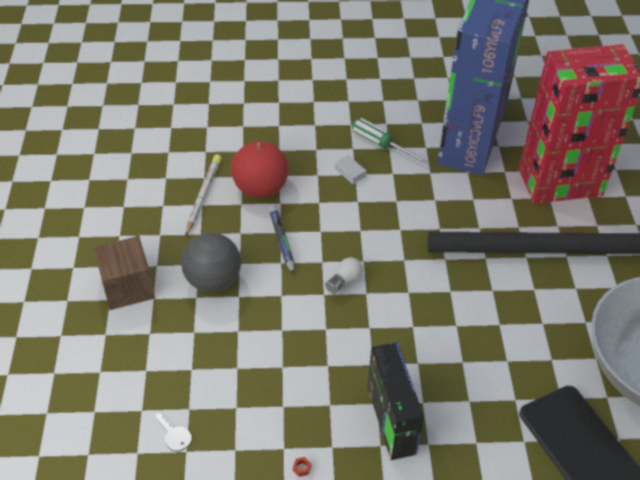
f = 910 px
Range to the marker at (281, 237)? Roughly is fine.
106 centimetres
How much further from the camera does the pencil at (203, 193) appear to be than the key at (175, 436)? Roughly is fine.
21 centimetres
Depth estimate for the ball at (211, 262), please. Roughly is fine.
98 centimetres
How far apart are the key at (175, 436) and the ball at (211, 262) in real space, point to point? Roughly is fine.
19 centimetres
